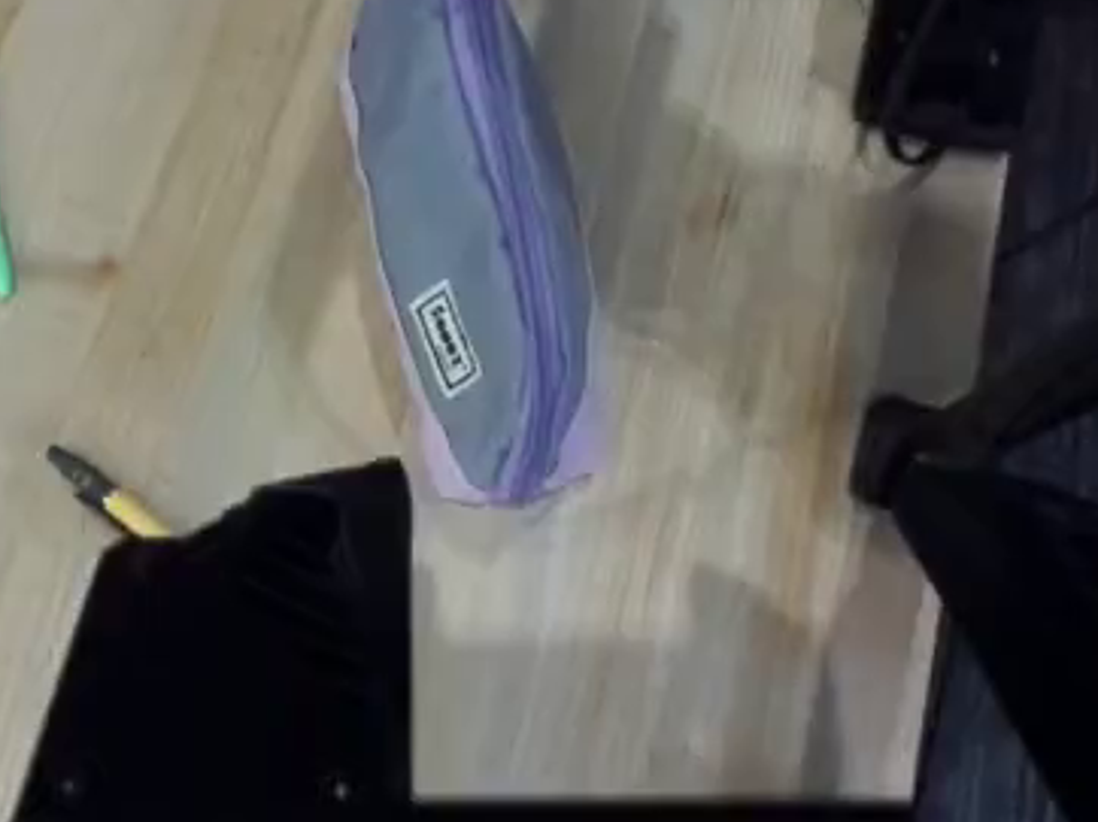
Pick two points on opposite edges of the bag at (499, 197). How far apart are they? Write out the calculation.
True size ~ 7.9 cm
Opposite edges: (371, 221), (571, 184)
Size in pixels = sqrt((571 - 371)**2 + (221 - 184)**2) = 203 px
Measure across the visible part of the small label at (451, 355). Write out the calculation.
True size ~ 3.9 cm
Opposite edges: (427, 293), (464, 389)
Size in pixels = sqrt((464 - 427)**2 + (389 - 293)**2) = 103 px
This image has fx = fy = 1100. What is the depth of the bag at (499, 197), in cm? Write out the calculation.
Distance = focal length * true size / size in pixels = 1100 * 7.9 / 203 = 42.8 cm
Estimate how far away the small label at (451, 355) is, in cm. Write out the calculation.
Distance = focal length * true size / size in pixels = 1100 * 3.9 / 103 = 41.7 cm
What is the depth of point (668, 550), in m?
0.438
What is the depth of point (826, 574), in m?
0.434
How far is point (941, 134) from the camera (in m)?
0.476
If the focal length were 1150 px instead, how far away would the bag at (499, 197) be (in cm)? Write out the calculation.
Distance = focal length * true size / size in pixels = 1150 * 7.9 / 203 = 44.8 cm
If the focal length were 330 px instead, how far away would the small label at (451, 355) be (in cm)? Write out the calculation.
Distance = focal length * true size / size in pixels = 330 * 3.9 / 103 = 12.5 cm
